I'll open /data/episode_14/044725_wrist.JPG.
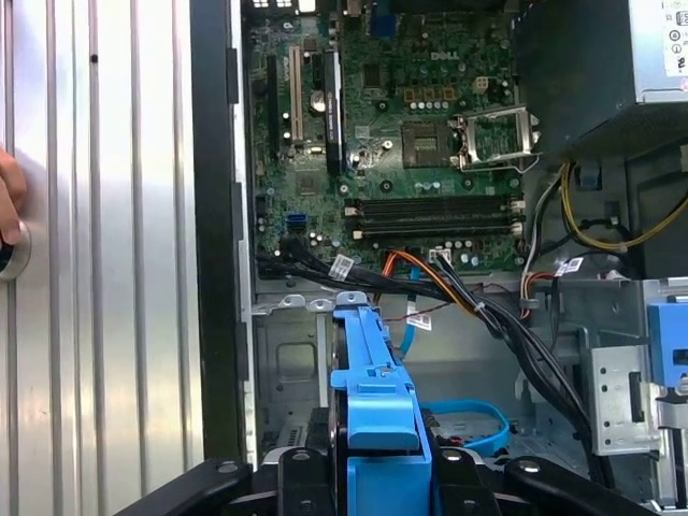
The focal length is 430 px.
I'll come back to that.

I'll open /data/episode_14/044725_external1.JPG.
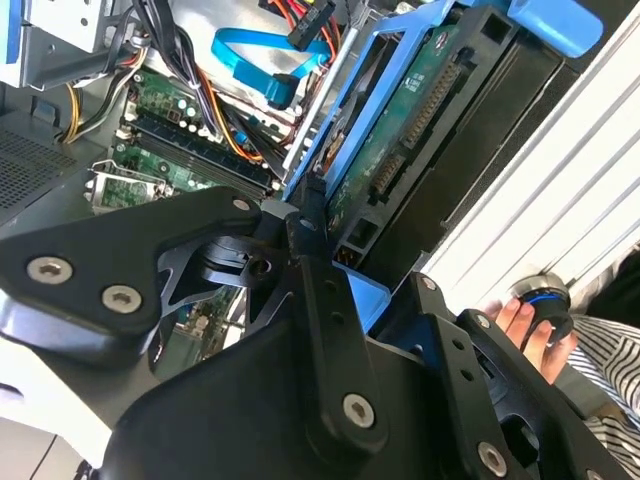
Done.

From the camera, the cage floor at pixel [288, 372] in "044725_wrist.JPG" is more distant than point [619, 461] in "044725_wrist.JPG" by 133 mm.
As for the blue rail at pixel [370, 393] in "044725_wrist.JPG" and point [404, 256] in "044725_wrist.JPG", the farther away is point [404, 256] in "044725_wrist.JPG".
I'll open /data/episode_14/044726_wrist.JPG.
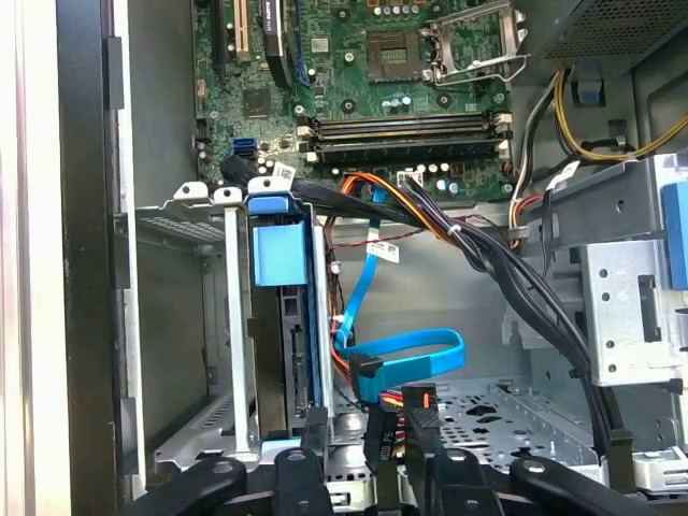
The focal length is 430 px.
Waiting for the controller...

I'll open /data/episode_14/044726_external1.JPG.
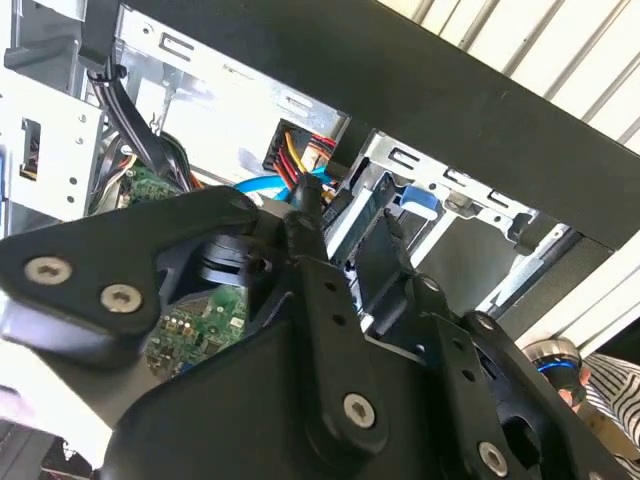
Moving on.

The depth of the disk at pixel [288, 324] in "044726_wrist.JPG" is 189 mm.
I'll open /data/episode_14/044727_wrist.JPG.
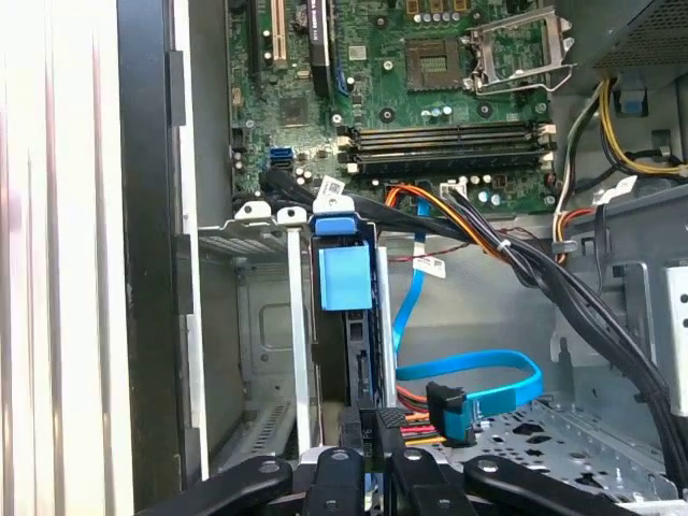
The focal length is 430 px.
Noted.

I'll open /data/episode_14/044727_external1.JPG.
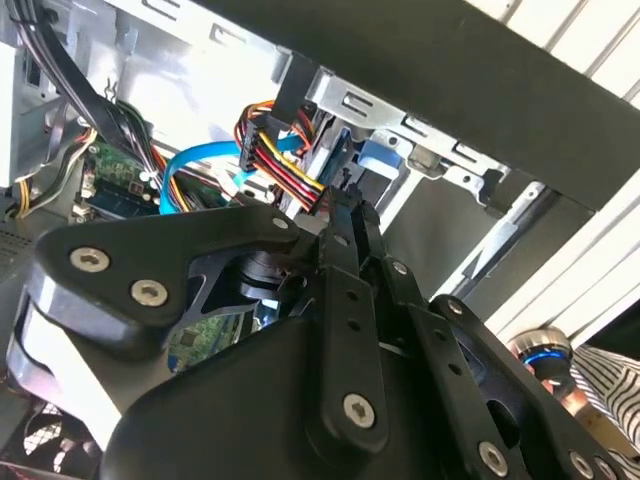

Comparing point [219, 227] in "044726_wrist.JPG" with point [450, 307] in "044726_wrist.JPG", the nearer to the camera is point [219, 227] in "044726_wrist.JPG".
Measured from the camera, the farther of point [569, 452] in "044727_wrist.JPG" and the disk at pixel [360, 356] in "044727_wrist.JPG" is point [569, 452] in "044727_wrist.JPG".
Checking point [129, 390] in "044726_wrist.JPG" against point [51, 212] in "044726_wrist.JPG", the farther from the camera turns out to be point [51, 212] in "044726_wrist.JPG".
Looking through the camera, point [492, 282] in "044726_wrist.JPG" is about 342 mm away.
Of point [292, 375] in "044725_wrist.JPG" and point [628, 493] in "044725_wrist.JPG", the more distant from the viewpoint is point [292, 375] in "044725_wrist.JPG".
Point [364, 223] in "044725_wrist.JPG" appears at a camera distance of 376 mm.
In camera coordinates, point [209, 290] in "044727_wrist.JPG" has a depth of 260 mm.
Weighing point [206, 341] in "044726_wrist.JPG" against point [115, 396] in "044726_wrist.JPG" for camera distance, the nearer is point [115, 396] in "044726_wrist.JPG".
